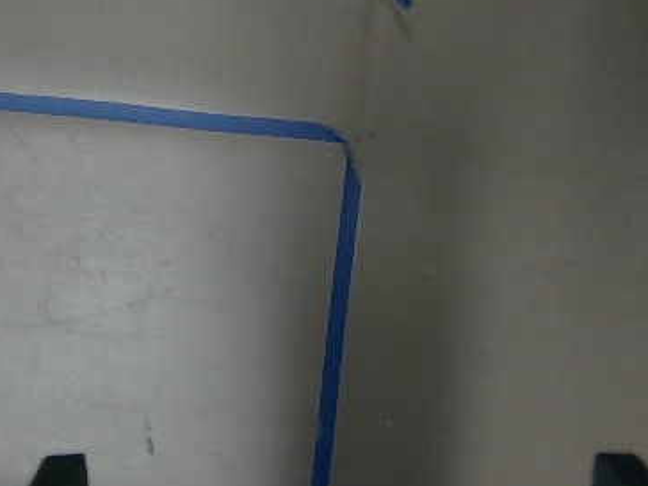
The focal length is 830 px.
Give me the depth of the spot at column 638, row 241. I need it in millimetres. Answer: 490
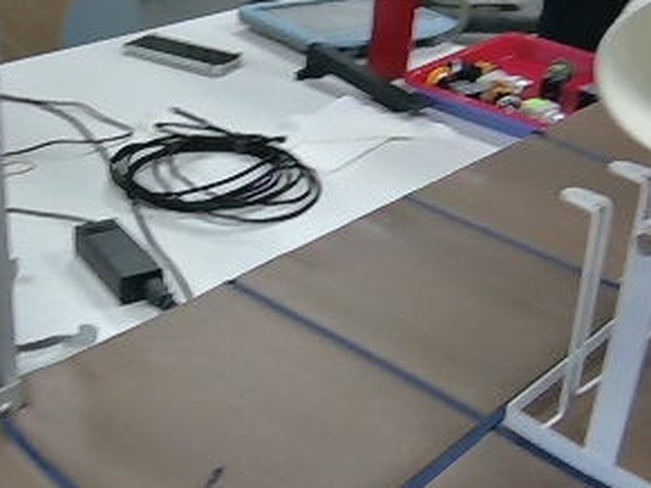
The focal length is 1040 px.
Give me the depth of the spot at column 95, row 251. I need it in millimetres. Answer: 935
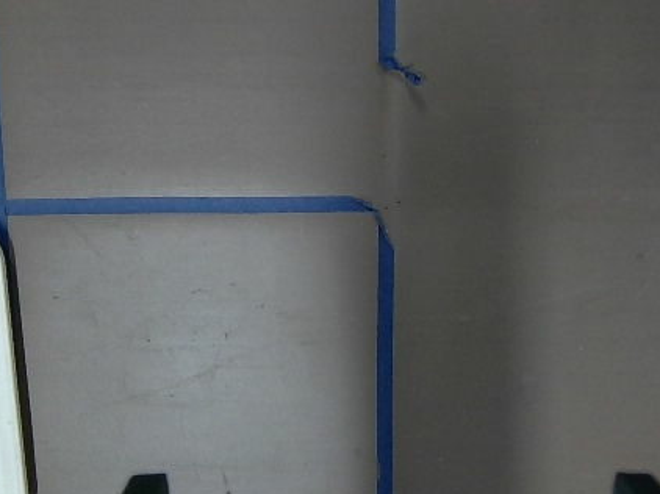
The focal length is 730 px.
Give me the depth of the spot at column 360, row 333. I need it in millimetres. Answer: 464
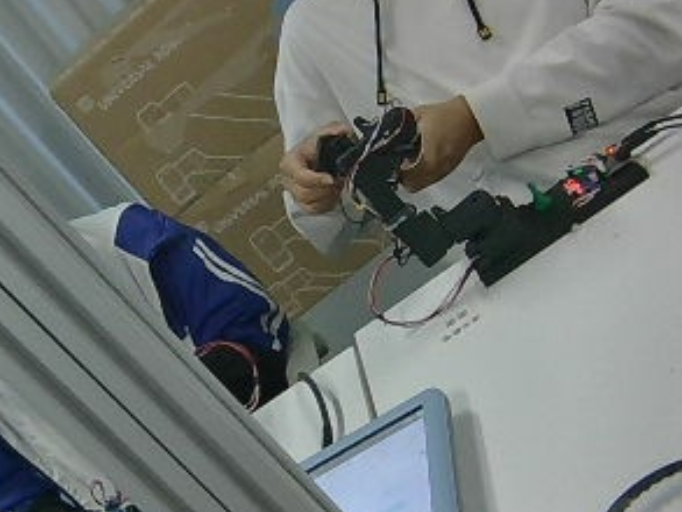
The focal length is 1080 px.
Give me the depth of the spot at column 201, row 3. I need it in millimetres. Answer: 2819
